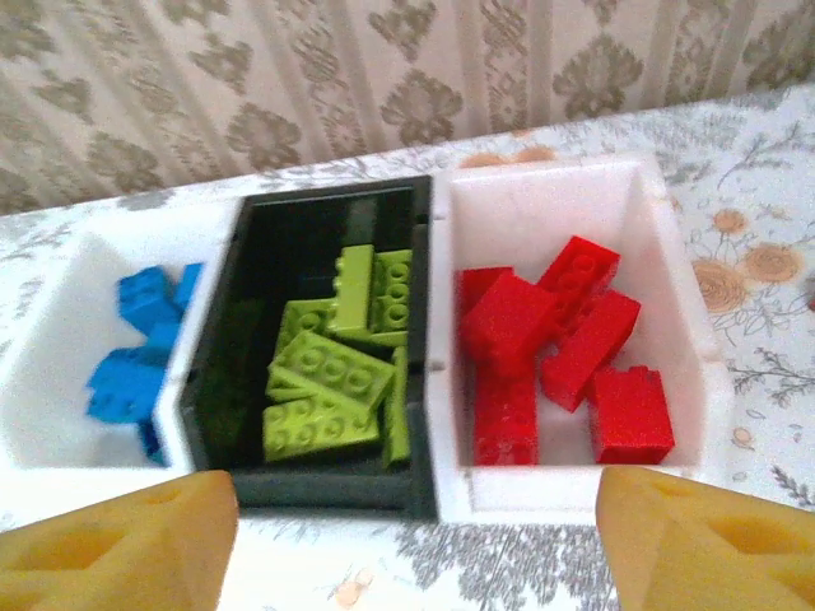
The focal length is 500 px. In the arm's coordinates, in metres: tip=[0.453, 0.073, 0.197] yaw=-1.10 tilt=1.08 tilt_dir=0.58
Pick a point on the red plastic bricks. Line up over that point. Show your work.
Red plastic bricks: at (560, 332)
Where the gripper would land: (491, 596)
Error right in the picture ~ 0.054 m
Error up in the picture ~ 0.121 m
Picture right, in the arm's axes = (cos(yaw), sin(yaw)) = (cos(-1.10), sin(-1.10)) = (0.454, -0.891)
Picture up, in the arm's axes = (-sin(yaw), cos(yaw)) = (0.891, 0.454)
Move = error right * picture right + error up * picture up = 0.054 * (0.454, -0.891) + 0.121 * (0.891, 0.454) = (0.132, 0.007) m
Target = tip + move = (0.453, 0.073) + (0.132, 0.007) = (0.585, 0.080) m
Distance to move = sqrt(0.132**2 + 0.007**2) = 0.132 m
Lined up before moving (within 0.02 m)? 0.132 >= 0.02, so no
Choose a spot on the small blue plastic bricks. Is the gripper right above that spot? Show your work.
Small blue plastic bricks: at (130, 382)
Where the gripper would land: (491, 596)
Error right in the picture ~ -0.184 m
Error up in the picture ~ 0.104 m
Picture right, in the arm's axes = (cos(yaw), sin(yaw)) = (cos(-1.10), sin(-1.10)) = (0.454, -0.891)
Picture up, in the arm's axes = (-sin(yaw), cos(yaw)) = (0.891, 0.454)
Move = error right * picture right + error up * picture up = -0.184 * (0.454, -0.891) + 0.104 * (0.891, 0.454) = (0.009, 0.211) m
Target = tip + move = (0.453, 0.073) + (0.009, 0.211) = (0.462, 0.284) m
Distance to move = sqrt(0.009**2 + 0.211**2) = 0.211 m
Lined up (within 0.02 m)? 0.211 >= 0.02, so no
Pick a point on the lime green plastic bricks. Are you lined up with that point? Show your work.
Lime green plastic bricks: at (329, 372)
Where the gripper would land: (491, 596)
Error right in the picture ~ -0.076 m
Error up in the picture ~ 0.109 m
Picture right, in the arm's axes = (cos(yaw), sin(yaw)) = (cos(-1.10), sin(-1.10)) = (0.454, -0.891)
Picture up, in the arm's axes = (-sin(yaw), cos(yaw)) = (0.891, 0.454)
Move = error right * picture right + error up * picture up = -0.076 * (0.454, -0.891) + 0.109 * (0.891, 0.454) = (0.063, 0.117) m
Target = tip + move = (0.453, 0.073) + (0.063, 0.117) = (0.516, 0.190) m
Distance to move = sqrt(0.063**2 + 0.117**2) = 0.133 m
Lined up (within 0.02 m)? 0.133 >= 0.02, so no
